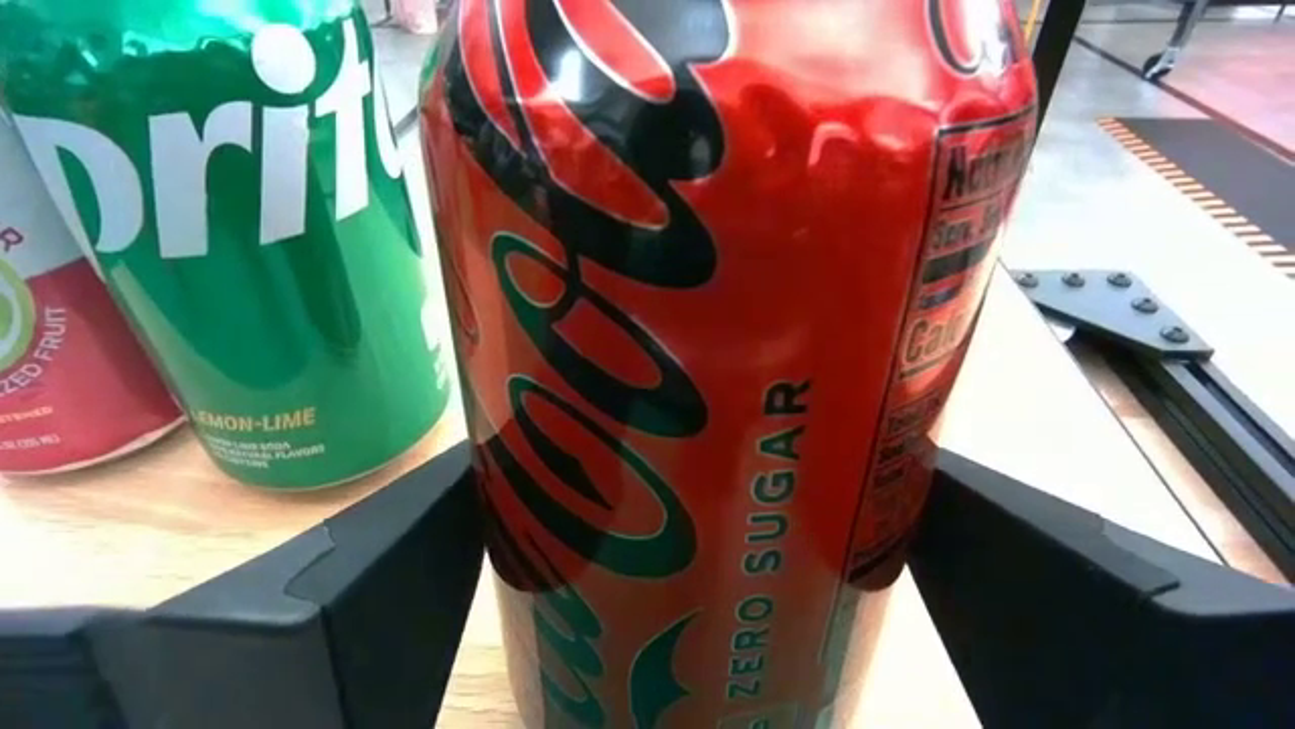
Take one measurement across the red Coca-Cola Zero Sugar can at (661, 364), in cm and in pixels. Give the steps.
True span ~ 5.4 cm
Edge pixels: (460, 364), (960, 364)
Span in pixels = 960 - 460 = 500 px
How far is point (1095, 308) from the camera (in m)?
0.27
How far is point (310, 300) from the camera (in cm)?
13.3
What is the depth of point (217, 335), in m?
0.13
